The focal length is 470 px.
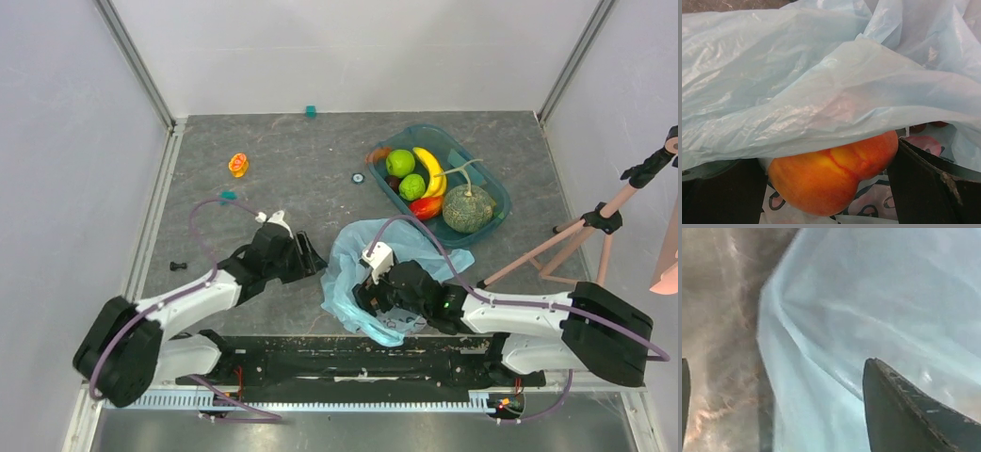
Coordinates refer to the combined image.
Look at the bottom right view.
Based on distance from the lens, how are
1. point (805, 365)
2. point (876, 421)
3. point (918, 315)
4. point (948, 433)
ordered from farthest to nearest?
point (805, 365)
point (918, 315)
point (876, 421)
point (948, 433)

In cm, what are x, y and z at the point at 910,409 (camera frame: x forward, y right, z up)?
(10.5, 1.7, -1.5)

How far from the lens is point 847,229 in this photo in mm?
168

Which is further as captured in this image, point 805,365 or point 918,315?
point 805,365

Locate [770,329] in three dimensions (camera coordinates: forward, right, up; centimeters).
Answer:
(18.7, -2.5, 0.4)

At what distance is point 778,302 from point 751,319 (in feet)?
0.06

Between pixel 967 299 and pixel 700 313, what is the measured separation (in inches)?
3.77

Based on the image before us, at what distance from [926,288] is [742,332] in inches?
3.11

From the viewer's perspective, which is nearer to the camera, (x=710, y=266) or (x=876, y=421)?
(x=876, y=421)

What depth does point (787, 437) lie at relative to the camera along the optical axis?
18.7cm

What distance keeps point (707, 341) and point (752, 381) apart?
31mm

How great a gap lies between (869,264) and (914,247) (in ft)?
0.06

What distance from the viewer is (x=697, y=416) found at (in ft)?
0.62

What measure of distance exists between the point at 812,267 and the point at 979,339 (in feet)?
0.22

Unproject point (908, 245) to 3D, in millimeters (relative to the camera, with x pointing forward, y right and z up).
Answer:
(154, 25, 31)

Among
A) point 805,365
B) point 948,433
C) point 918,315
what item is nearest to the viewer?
point 948,433

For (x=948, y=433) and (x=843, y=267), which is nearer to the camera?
(x=948, y=433)

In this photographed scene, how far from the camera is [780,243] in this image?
191 mm

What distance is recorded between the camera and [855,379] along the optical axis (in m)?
0.17

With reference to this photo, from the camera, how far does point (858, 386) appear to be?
0.17m

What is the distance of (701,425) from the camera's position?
192 mm

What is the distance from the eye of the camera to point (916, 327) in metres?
0.15

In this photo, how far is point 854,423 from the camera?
172mm
